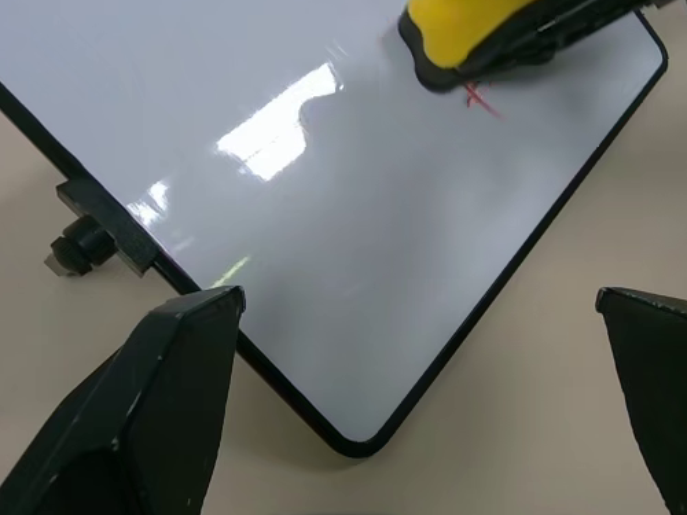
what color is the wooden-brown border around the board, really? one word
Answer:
Black
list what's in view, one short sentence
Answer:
A glossy white board with a dark edge and a black clip-like fitting, a yellow-and-black object on it, a few faint marks, two dark gripper fingers and a beige surface.
how far apart the spot at pixel <363, 102> and the spot at pixel <28, 116>
Measure in centimetres. Round it. Just the number.
Answer:
10
Checking: how far is the spot at pixel <390, 50> from my camera right now in centimetres? Round it. Just the number.
Answer:
19
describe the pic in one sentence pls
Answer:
A gripper's two dark fingers are over a beige surface with a shiny, black-edged whiteboard on it, and a yellow-and-black object sits on the board near a small red mark.
Tell me how far it is between the spot at pixel <618, 120> and the eraser at <474, 15>. Measure in centimetres. Round it. Just the number.
Answer:
9
